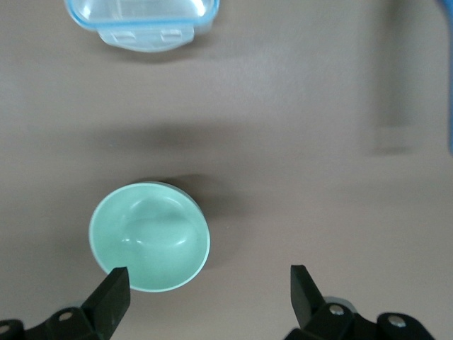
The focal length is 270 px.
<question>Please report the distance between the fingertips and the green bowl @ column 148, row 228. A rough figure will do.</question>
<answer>8 inches</answer>
